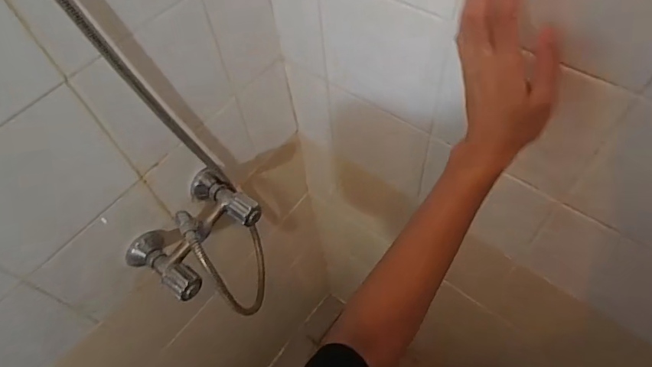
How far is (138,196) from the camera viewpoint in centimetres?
66.9

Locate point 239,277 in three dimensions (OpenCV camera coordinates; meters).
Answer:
(-0.210, 0.226, 1.054)

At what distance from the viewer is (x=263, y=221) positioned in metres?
1.022

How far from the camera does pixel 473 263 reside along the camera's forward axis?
1590 millimetres

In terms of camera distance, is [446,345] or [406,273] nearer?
[406,273]

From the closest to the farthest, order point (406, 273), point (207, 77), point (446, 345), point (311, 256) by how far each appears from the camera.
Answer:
point (406, 273) < point (207, 77) < point (311, 256) < point (446, 345)

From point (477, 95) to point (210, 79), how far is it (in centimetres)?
41.0

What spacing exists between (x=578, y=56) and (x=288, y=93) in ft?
1.752

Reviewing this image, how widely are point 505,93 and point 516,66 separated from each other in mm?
26

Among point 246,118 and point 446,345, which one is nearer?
point 246,118

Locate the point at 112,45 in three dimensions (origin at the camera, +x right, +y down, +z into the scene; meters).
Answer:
(-0.242, -0.157, 0.496)

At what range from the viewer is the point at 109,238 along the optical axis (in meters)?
0.678

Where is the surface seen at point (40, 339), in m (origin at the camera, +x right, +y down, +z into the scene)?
(-0.439, 0.241, 0.673)

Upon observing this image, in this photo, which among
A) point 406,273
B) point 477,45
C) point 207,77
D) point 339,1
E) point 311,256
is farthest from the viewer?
point 311,256

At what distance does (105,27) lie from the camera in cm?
48.5

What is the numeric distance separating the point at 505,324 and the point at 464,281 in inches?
8.36

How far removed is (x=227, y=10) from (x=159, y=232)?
0.392 metres

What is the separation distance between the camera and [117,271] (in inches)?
29.07

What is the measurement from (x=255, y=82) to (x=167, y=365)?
0.684 meters

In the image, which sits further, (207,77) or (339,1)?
(207,77)

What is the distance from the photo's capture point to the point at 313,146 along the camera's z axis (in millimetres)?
988

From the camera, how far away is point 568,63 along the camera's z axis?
0.433 meters

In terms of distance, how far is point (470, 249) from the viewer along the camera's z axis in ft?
5.175
